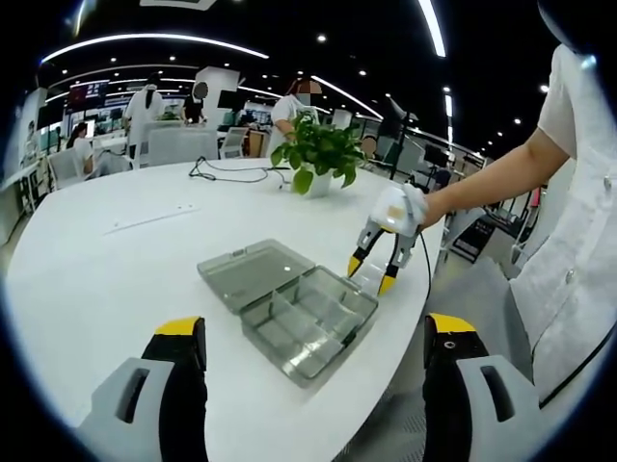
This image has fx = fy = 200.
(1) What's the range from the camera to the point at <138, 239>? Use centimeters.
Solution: 31.9 centimeters
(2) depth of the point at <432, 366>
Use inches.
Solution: 2.5 inches
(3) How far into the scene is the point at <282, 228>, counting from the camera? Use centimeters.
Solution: 50.7 centimeters
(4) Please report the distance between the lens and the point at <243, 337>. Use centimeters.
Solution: 22.7 centimeters
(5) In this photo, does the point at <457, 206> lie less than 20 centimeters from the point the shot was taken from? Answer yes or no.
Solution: no
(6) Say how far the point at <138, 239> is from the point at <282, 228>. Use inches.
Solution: 14.1 inches
